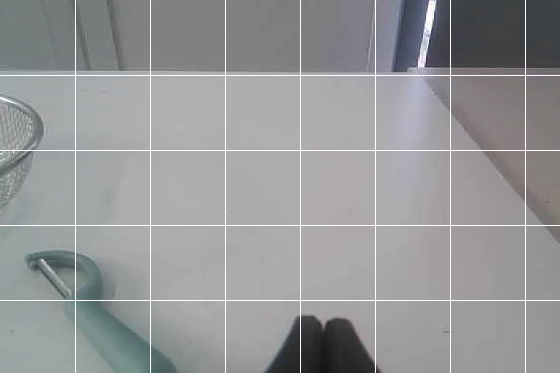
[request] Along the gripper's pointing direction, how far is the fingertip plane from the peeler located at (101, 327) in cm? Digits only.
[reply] 17.0
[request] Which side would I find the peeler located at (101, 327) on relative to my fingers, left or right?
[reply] left
